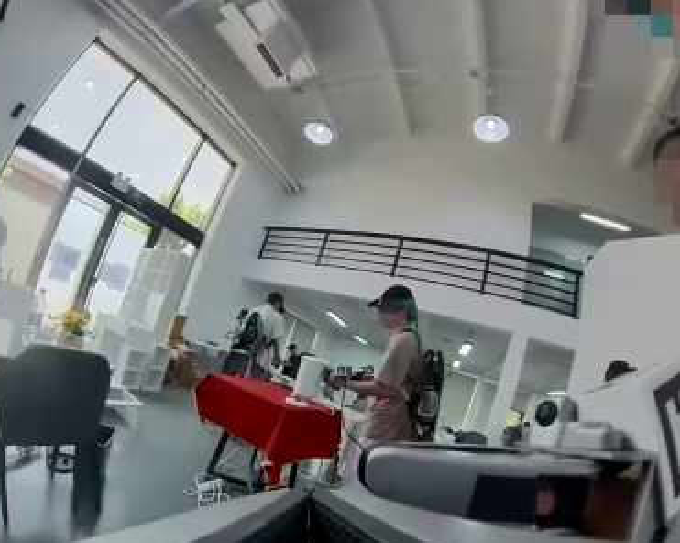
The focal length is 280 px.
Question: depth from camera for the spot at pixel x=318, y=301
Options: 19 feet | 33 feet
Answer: 19 feet

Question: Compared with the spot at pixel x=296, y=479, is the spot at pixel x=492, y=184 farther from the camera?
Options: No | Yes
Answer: Yes

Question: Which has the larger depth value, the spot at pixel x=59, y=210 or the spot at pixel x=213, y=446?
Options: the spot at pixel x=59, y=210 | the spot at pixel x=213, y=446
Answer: the spot at pixel x=59, y=210

